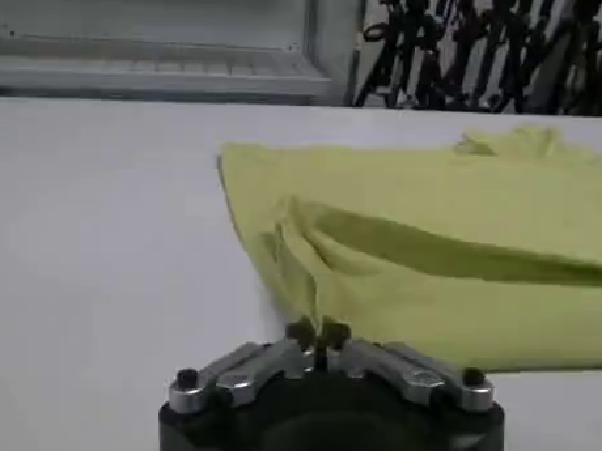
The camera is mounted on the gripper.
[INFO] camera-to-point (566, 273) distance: 30 centimeters
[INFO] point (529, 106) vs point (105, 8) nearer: point (105, 8)
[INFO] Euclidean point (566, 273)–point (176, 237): 27 centimeters
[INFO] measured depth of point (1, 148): 41 centimeters
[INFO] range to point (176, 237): 30 centimeters
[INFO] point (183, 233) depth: 31 centimeters
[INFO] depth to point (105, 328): 22 centimeters
